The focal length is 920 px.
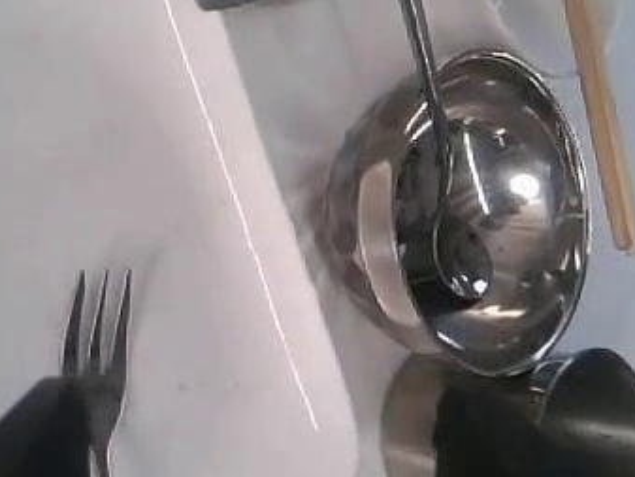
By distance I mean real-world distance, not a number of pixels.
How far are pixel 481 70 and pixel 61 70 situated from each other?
0.154 metres

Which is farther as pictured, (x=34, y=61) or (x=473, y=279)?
(x=473, y=279)

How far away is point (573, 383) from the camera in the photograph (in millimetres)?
385

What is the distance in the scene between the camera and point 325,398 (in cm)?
33.8

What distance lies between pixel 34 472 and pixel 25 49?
207mm

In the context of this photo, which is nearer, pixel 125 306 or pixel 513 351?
pixel 125 306

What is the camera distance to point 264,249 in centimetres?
32.8

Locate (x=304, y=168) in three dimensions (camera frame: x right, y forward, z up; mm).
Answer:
(-5, 358, 27)

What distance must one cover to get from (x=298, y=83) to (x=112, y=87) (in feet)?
0.288

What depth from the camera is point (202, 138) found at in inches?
12.38

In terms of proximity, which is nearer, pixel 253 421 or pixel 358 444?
pixel 253 421

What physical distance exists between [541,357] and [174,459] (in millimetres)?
145

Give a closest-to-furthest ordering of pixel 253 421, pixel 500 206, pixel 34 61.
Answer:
pixel 34 61, pixel 253 421, pixel 500 206

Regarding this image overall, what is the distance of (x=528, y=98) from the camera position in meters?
0.362

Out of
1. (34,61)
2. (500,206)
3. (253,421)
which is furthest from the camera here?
(500,206)

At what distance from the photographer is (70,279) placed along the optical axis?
28.1cm

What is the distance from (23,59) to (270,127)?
0.338 feet

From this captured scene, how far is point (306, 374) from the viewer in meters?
0.338

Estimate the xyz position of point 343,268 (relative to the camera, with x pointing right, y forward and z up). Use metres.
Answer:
(0.009, 0.335, -0.011)

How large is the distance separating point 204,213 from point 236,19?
0.076 metres

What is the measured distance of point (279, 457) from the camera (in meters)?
0.333

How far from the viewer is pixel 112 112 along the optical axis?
29.4 cm

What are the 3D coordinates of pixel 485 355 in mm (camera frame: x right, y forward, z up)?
(61, 349, -43)
